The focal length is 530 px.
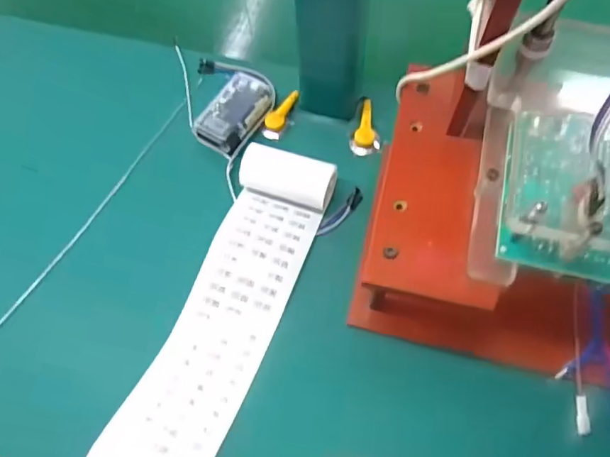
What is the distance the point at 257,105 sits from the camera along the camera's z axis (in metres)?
0.430

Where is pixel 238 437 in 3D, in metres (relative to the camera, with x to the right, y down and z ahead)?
(-0.042, 0.132, 0.337)

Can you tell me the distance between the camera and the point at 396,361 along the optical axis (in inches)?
14.26

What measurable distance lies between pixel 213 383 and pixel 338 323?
0.092 meters

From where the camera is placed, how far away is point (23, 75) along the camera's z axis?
3.610 feet

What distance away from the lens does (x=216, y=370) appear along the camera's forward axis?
35.4cm

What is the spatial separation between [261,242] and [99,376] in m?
0.173

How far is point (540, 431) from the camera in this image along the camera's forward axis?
0.337 m

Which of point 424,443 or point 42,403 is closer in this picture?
point 424,443

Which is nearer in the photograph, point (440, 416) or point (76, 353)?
point (440, 416)

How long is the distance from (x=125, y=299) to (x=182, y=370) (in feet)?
0.388

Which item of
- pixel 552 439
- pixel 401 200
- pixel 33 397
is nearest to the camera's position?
pixel 401 200

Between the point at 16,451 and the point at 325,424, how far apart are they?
0.214m

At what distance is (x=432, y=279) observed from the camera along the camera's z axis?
282mm

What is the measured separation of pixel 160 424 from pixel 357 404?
12.7 centimetres

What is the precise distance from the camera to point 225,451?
0.332 m

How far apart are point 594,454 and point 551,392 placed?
4.2 cm

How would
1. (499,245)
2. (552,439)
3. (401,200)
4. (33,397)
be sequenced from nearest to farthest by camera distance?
1. (499,245)
2. (401,200)
3. (552,439)
4. (33,397)

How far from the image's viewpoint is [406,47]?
0.424 m

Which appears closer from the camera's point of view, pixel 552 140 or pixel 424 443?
pixel 552 140

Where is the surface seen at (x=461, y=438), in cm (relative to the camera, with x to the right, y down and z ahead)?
(10.2, 13.7, 34.8)

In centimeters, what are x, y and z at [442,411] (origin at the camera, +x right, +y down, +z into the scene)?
(9.1, 12.1, 35.4)

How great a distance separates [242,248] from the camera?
383mm
